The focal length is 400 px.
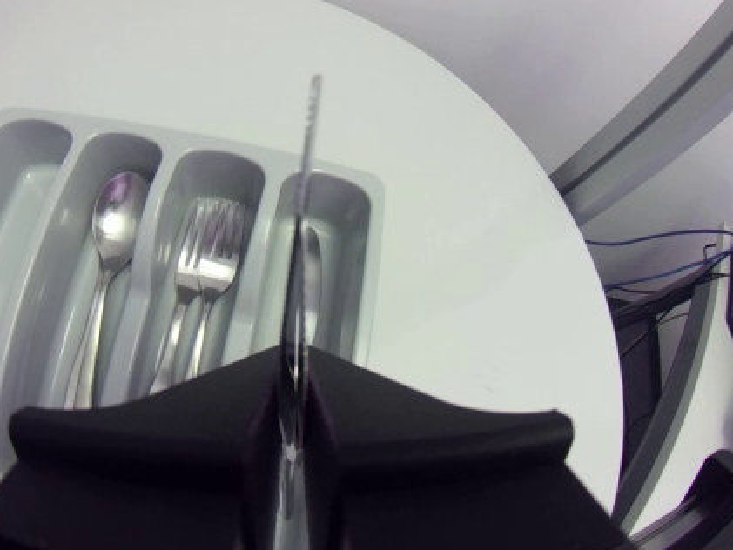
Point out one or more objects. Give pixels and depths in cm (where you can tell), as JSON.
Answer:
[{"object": "spoon", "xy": [110, 218], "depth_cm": 21.1}, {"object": "knife", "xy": [312, 279]}]

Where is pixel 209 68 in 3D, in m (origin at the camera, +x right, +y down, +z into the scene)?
(-0.136, -0.187, 0.301)

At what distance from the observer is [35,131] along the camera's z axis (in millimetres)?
185

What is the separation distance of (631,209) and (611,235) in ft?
0.31

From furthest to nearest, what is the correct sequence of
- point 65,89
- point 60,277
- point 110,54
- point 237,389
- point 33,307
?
1. point 110,54
2. point 65,89
3. point 60,277
4. point 33,307
5. point 237,389

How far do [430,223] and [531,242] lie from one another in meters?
0.11

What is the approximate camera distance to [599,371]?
1.081ft

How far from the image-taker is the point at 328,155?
0.31 metres

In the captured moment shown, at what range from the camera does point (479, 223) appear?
1.092 ft

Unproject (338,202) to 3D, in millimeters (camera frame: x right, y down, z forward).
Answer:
(-17, -46, 250)

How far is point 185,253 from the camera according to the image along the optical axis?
227mm

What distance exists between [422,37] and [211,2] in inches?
11.42

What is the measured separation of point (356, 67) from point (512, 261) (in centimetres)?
23.8

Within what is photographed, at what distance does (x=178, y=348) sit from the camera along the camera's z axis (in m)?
0.22

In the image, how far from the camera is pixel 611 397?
0.33 metres

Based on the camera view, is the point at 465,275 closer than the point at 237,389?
No

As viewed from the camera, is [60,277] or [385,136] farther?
[385,136]

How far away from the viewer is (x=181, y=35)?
0.31 metres
